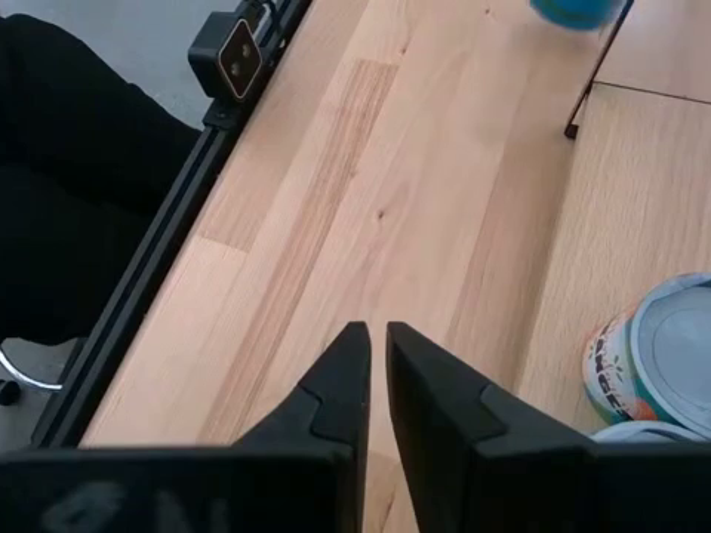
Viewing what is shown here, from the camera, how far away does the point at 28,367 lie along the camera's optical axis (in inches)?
44.46

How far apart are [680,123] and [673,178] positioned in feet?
0.126

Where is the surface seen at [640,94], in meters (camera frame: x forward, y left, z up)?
(0.296, -0.171, 0.104)

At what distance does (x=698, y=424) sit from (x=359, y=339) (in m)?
0.151

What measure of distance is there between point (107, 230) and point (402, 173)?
432mm

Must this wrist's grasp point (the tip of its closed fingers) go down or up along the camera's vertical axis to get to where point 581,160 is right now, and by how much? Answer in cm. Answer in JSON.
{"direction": "up", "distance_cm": 7.9}

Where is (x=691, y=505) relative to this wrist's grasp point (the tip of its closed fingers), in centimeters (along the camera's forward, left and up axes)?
(-7.3, -1.9, 0.1)

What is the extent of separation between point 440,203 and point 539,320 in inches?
4.35

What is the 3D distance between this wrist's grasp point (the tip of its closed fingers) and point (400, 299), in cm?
19.8

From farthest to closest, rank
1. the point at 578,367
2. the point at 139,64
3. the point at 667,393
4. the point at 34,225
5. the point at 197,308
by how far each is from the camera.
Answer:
1. the point at 139,64
2. the point at 34,225
3. the point at 197,308
4. the point at 578,367
5. the point at 667,393

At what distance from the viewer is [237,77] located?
1.129 ft

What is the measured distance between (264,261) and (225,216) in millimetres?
46

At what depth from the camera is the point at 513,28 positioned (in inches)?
14.87

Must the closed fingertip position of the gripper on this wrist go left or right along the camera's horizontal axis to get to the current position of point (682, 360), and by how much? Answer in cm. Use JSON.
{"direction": "right", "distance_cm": 11.7}

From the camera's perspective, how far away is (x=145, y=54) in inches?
58.52

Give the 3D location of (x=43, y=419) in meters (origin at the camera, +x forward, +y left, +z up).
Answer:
(0.294, 0.196, -0.096)

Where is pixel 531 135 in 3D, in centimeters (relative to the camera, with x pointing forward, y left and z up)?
(34.1, -12.2, 9.1)

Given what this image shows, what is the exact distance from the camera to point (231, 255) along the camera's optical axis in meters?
0.327

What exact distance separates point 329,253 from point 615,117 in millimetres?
191

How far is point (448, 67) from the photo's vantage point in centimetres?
36.9

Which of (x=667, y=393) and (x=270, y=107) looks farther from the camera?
(x=270, y=107)

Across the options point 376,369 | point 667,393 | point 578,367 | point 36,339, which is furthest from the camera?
point 36,339

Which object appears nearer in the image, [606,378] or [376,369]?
[606,378]

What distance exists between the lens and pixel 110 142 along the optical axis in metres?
0.579

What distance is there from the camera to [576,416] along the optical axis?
0.767 feet

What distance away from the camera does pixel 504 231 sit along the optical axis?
12.47 inches

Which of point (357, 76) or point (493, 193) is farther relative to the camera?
point (357, 76)
